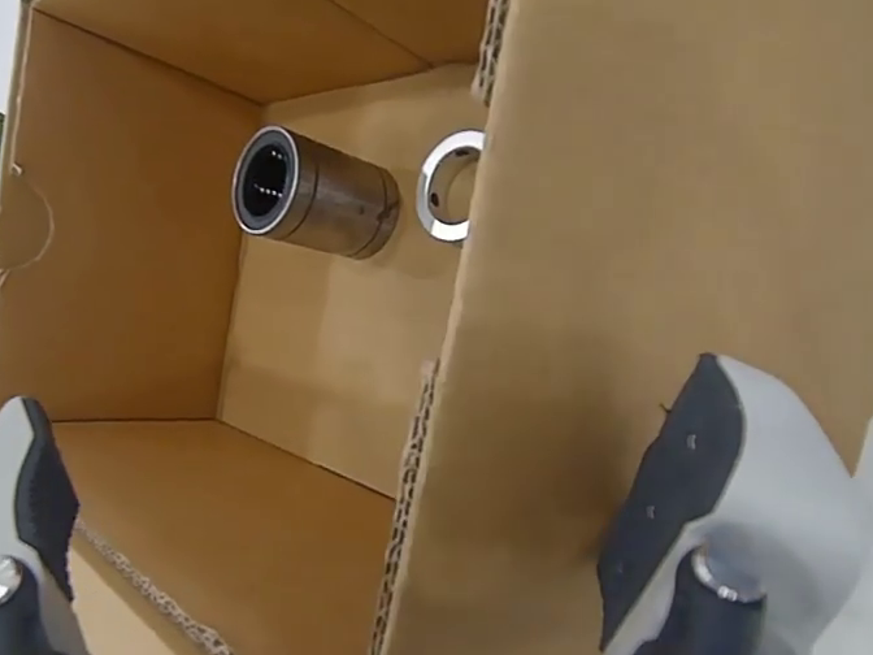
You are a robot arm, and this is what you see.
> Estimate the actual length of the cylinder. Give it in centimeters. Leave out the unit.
8.4
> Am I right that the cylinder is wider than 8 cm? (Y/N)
N.
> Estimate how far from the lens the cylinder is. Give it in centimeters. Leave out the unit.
28.1
